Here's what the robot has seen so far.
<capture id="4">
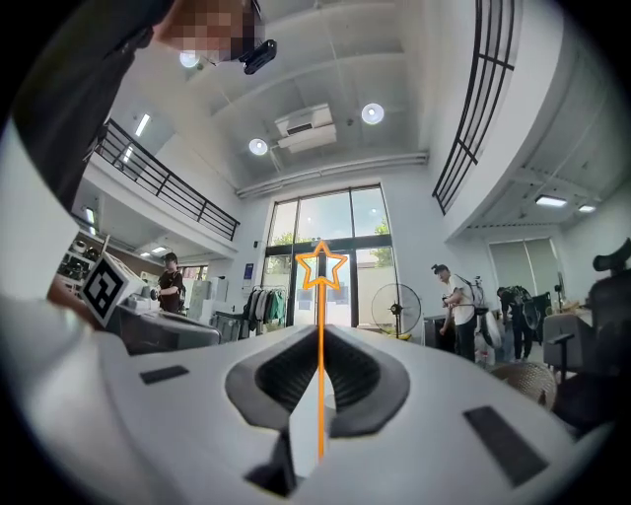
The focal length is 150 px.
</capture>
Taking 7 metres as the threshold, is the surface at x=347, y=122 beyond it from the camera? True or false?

false

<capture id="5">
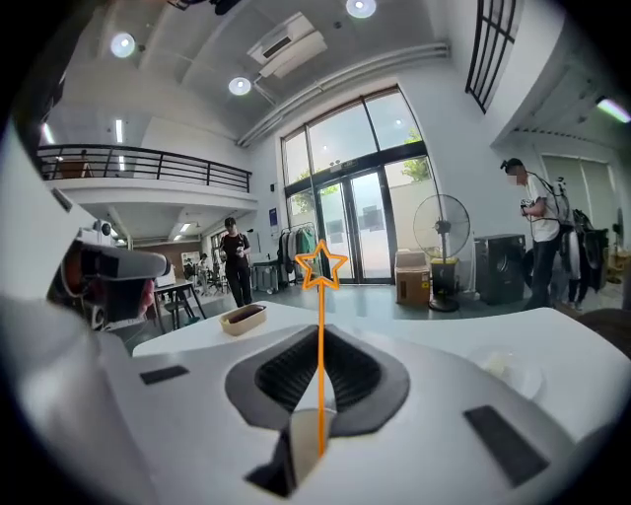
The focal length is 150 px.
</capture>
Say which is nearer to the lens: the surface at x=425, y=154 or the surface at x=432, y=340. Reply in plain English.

The nearer one is the surface at x=432, y=340.

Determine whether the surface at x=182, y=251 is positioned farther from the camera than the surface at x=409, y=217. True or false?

true

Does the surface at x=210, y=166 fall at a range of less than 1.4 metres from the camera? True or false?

false

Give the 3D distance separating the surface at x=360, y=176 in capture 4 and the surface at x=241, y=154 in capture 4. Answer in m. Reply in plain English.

The distance is about 4.28 metres.

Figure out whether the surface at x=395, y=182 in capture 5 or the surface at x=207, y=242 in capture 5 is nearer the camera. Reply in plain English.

Looks like the surface at x=395, y=182 in capture 5.

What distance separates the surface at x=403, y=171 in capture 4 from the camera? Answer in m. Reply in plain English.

Close to 3.92 metres.

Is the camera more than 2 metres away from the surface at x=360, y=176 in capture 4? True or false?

true

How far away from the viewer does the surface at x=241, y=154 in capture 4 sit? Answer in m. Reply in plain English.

About 4.43 metres.

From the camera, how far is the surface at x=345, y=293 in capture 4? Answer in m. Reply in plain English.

Somewhere near 3.45 metres.

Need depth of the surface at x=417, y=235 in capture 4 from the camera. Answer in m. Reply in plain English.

3.18 metres from the camera.

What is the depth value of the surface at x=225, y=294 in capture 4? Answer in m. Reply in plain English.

4.02 metres from the camera.

